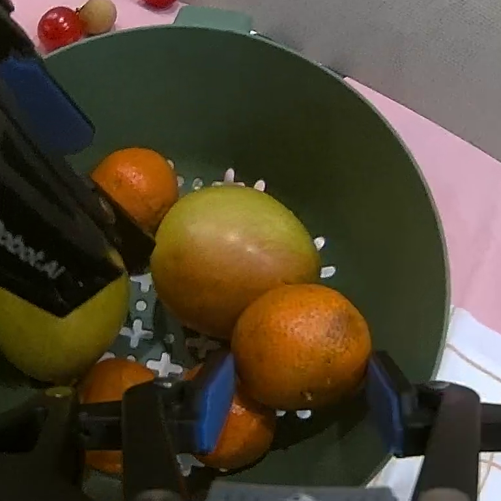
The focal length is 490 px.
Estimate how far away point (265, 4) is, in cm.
30.6
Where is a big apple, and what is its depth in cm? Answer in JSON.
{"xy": [232, 264], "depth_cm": 16.7}
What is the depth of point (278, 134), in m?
0.206
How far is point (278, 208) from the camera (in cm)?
18.1
